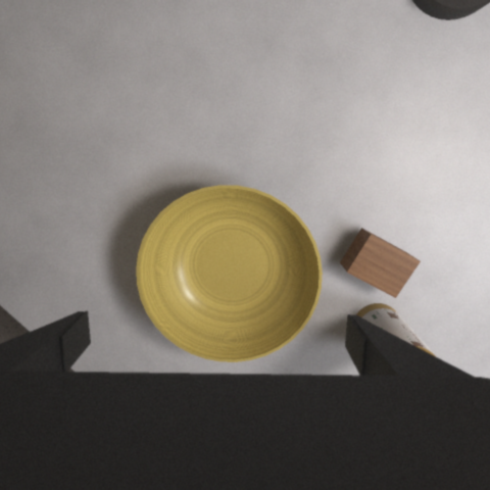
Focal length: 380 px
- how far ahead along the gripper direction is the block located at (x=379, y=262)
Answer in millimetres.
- Approx. 216 mm.
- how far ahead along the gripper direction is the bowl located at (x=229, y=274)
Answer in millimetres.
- Approx. 249 mm.
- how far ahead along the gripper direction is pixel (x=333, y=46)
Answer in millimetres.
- Approx. 250 mm.
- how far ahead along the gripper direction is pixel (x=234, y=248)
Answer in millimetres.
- Approx. 249 mm.
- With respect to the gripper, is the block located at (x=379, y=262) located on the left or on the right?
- Should be right.
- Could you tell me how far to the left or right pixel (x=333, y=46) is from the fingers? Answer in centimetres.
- 9.2 cm to the right, more or less.
